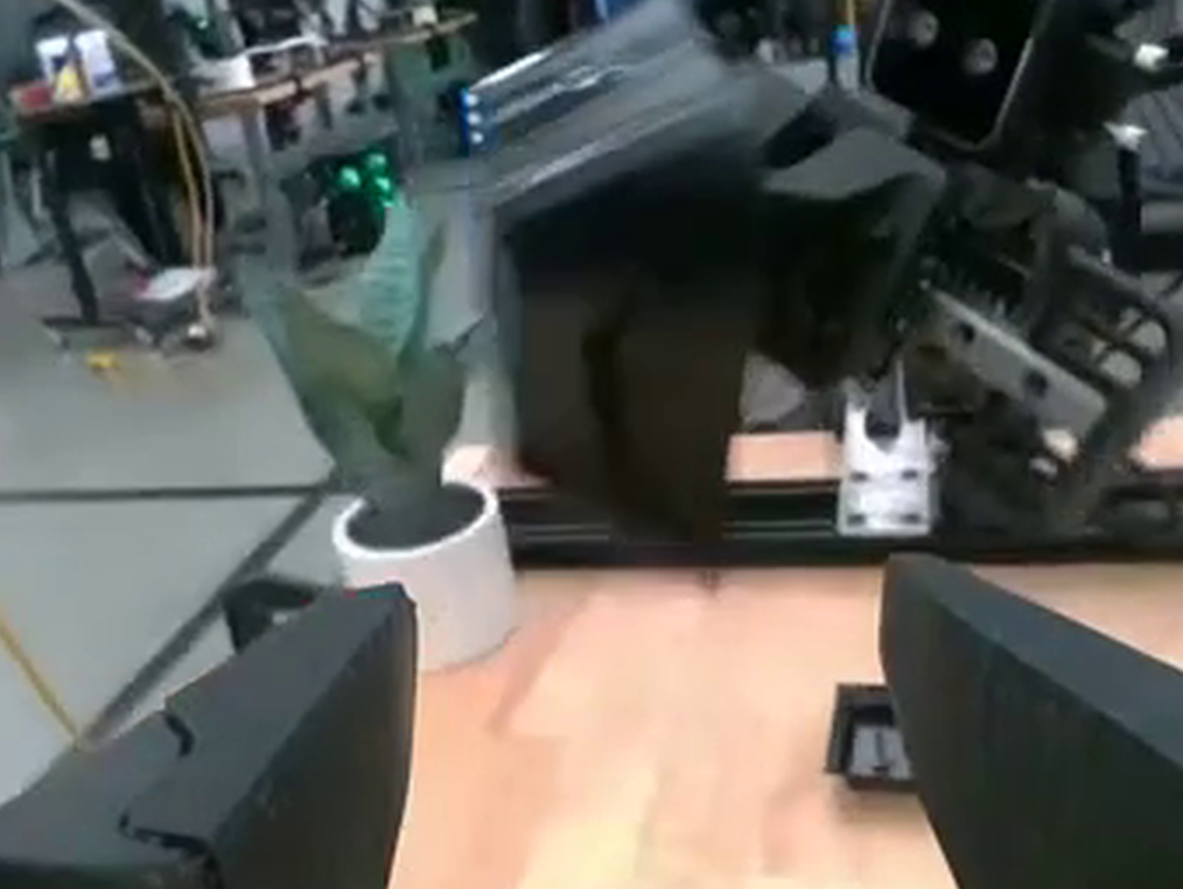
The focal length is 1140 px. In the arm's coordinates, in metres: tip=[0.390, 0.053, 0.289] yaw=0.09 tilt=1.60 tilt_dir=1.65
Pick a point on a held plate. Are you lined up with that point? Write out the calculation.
Held plate: pixel (631, 285)
Where the gripper would land if lowered vertically: below the picture
Error right in the picture ~ 0.011 m
Error up in the picture ~ 0.145 m
Picture right, in the arm's axes = (cos(yaw), sin(yaw)) = (cos(0.09), sin(0.09)) = (0.996, 0.090)
Picture up, in the arm's axes = (-sin(yaw), cos(yaw)) = (-0.090, 0.996)
Move = error right * picture right + error up * picture up = 0.011 * (0.996, 0.090) + 0.145 * (-0.090, 0.996) = (-0.002, 0.145) m
Goal = tip + move = (0.390, 0.053) + (-0.002, 0.145) = (0.388, 0.198) m
Length of the move = sqrt((-0.002)**2 + 0.145**2) = 0.145 m
Lined up (within 0.02 m)? 0.145 >= 0.02, so no
